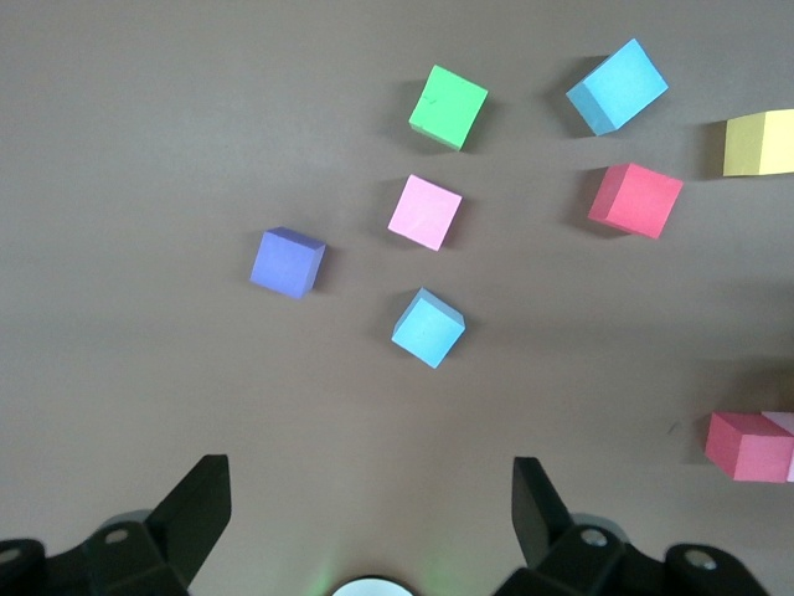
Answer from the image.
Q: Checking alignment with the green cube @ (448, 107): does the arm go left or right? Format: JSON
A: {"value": "right"}
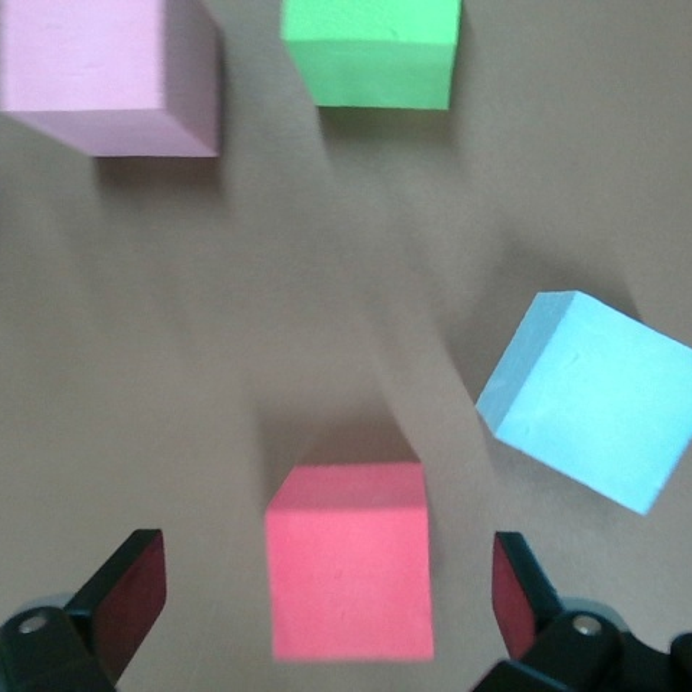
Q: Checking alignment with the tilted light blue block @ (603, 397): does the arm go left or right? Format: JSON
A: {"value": "right"}
